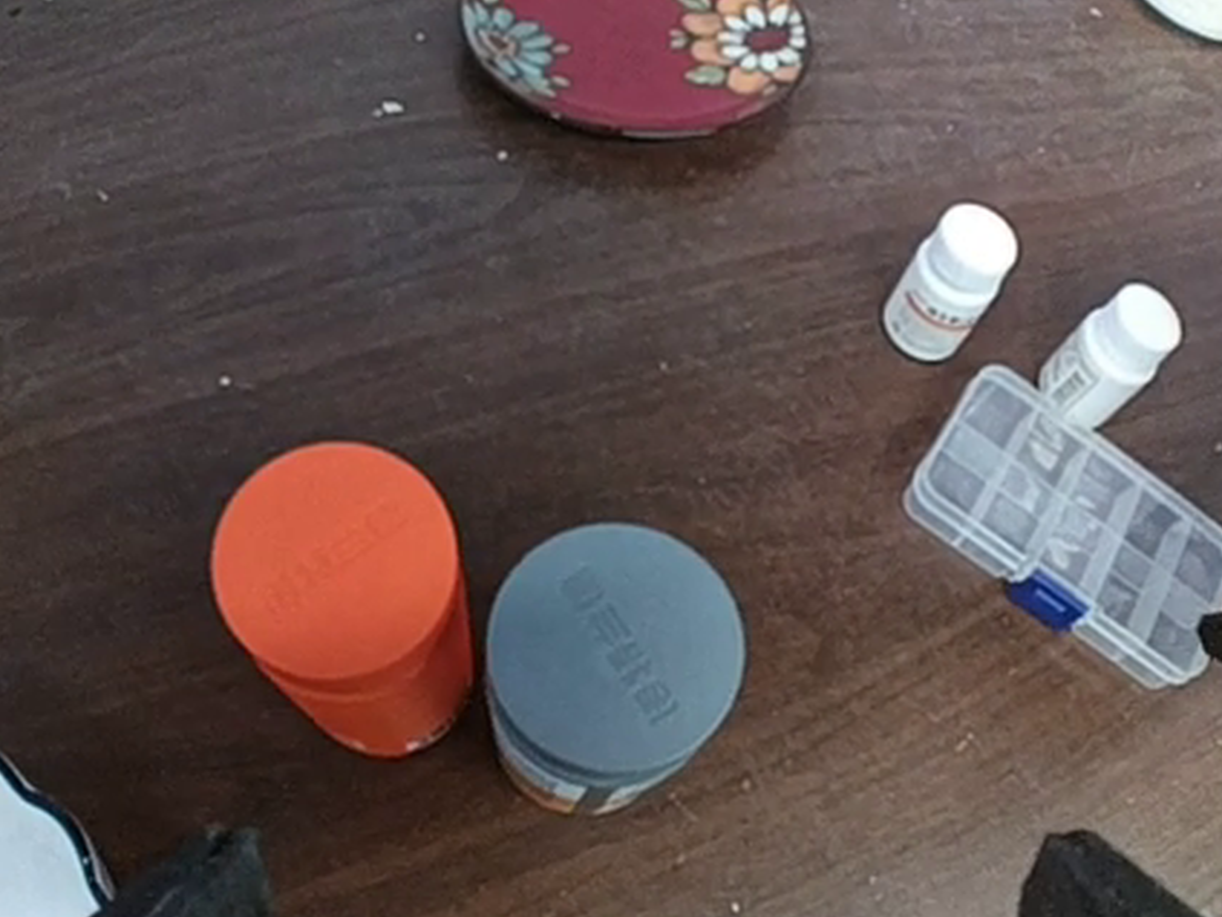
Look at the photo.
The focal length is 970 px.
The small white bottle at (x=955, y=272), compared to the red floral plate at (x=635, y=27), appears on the right side in the image.
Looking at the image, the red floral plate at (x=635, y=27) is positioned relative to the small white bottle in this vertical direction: up.
